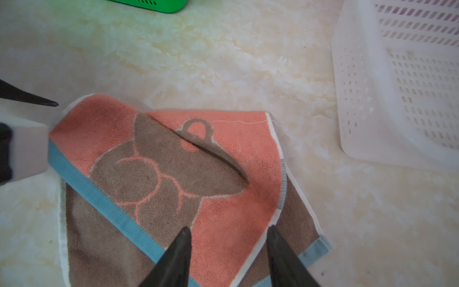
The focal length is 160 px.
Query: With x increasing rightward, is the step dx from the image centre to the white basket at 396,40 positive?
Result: yes
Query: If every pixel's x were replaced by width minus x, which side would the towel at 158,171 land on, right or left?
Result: right
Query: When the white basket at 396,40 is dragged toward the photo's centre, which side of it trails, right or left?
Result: right
